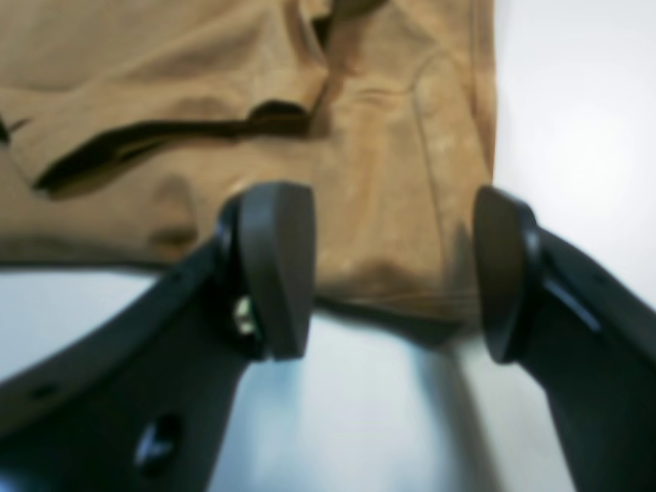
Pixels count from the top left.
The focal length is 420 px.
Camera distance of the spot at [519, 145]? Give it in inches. 5.6
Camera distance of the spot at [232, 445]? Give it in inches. 6.3
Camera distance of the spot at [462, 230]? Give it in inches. 5.0
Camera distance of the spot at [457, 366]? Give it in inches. 5.4
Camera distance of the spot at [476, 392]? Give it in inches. 5.3
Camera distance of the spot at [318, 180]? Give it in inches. 6.0
